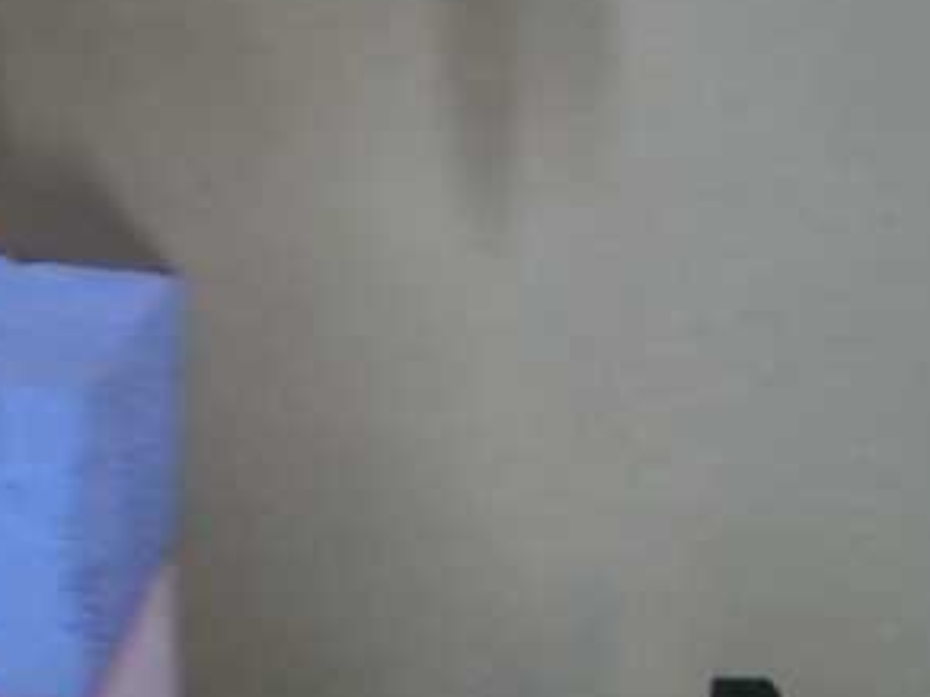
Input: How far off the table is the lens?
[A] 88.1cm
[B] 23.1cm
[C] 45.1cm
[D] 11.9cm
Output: B
